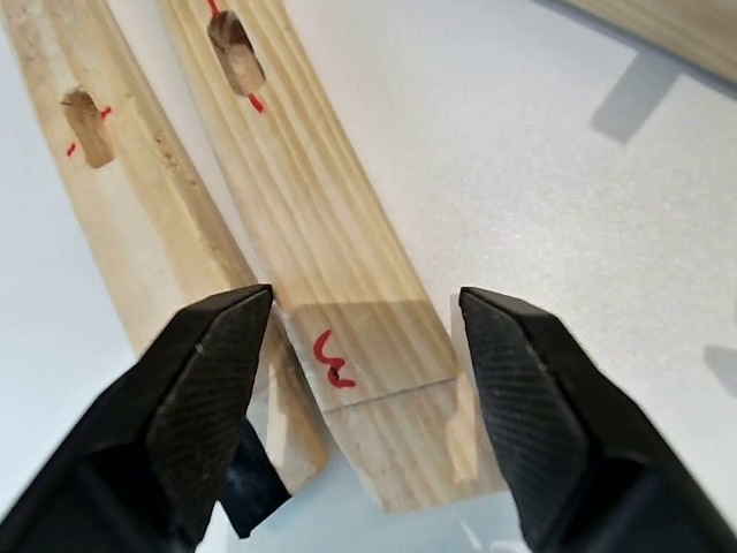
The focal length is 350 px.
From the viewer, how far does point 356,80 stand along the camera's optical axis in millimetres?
117

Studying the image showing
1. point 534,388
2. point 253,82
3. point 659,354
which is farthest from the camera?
point 253,82

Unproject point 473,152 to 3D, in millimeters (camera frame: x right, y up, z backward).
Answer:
(32, 40, -104)

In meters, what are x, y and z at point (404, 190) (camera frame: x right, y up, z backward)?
(0.012, 0.030, -0.109)

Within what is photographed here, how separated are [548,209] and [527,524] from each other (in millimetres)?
76

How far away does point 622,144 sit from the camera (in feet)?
0.306

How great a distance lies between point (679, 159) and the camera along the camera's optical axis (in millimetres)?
89

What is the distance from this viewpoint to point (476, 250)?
0.102m

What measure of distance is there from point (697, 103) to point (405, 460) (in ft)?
0.394

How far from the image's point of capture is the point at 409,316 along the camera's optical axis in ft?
0.309

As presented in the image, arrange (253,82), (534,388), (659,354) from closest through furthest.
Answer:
(534,388), (659,354), (253,82)

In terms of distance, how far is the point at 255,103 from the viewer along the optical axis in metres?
0.106

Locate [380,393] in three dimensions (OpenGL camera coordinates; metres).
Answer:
(0.004, -0.028, -0.093)

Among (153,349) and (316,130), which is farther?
(316,130)

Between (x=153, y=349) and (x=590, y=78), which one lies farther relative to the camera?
(x=590, y=78)

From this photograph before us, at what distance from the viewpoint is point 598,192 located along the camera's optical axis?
0.094 meters

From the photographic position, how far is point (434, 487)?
0.299 feet

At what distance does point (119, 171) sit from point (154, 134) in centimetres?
1.7

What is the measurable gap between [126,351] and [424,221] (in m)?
0.119

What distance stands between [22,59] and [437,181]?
0.534ft

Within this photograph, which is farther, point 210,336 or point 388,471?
point 388,471

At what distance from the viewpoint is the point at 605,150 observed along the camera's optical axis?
0.095 meters
